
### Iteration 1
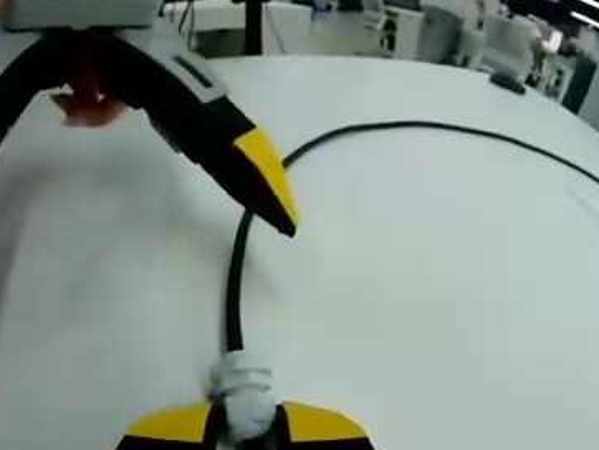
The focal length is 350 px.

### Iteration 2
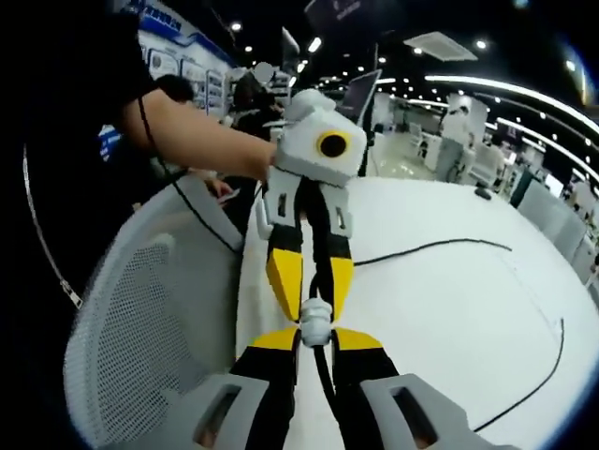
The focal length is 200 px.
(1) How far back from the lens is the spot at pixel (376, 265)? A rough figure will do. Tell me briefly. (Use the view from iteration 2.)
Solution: About 0.31 meters from the camera.
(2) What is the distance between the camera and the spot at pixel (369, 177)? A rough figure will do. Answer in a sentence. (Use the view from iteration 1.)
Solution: That's 0.26 meters.
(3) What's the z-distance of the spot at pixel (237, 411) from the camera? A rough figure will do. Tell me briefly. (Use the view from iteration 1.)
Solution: Roughly 0.10 meters from the viewpoint.
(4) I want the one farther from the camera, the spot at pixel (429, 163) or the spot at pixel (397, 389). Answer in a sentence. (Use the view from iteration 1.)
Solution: It's the spot at pixel (429, 163).
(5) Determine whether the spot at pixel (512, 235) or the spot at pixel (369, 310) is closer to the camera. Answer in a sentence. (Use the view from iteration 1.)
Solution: That would be the spot at pixel (369, 310).
